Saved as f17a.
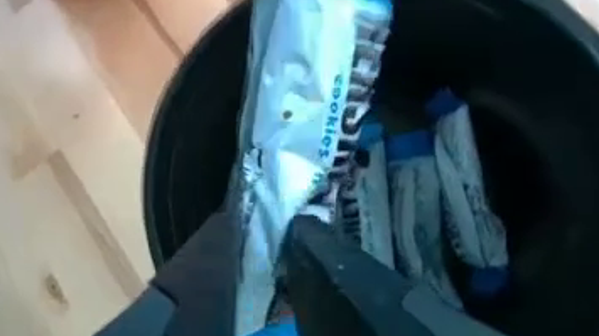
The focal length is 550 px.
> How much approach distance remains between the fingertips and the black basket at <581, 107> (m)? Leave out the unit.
0.064
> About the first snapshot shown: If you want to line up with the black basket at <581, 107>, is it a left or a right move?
right
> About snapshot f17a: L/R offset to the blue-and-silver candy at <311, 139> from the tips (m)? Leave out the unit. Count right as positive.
0.006
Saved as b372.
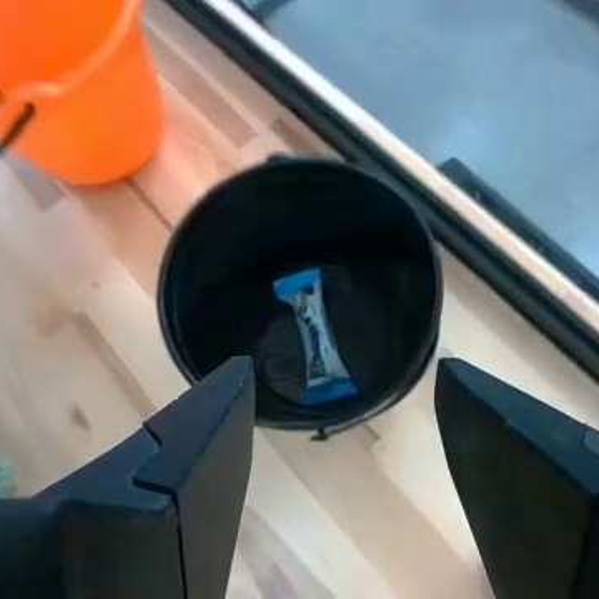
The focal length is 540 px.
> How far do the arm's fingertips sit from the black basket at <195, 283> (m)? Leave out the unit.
0.218
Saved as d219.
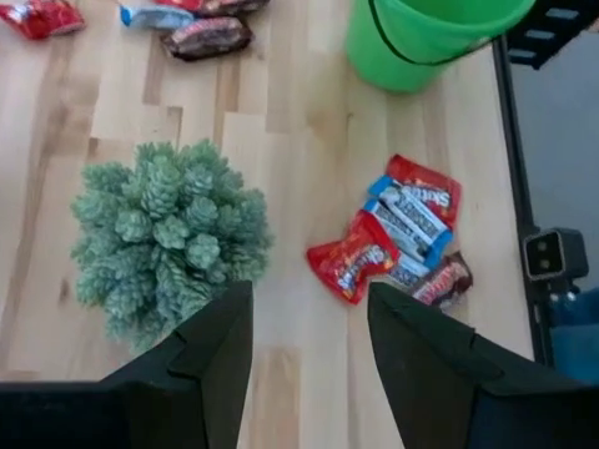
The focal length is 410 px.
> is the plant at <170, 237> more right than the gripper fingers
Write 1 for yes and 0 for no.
0
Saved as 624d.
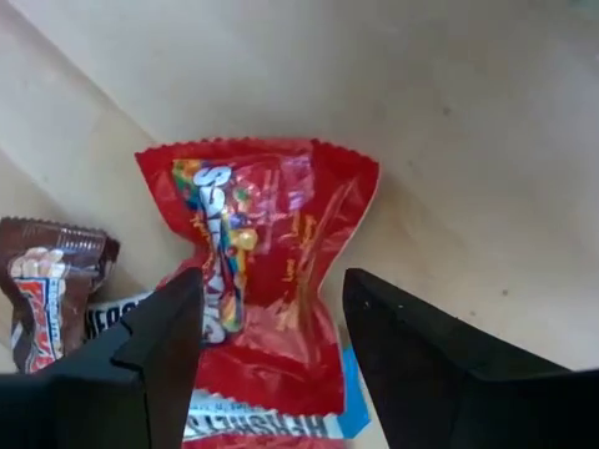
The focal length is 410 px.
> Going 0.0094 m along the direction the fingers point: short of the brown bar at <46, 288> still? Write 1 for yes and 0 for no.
1
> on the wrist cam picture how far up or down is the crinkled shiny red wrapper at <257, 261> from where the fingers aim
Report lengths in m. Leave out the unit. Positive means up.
0.006
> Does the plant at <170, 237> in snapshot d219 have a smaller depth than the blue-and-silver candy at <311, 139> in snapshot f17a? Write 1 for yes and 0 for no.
0
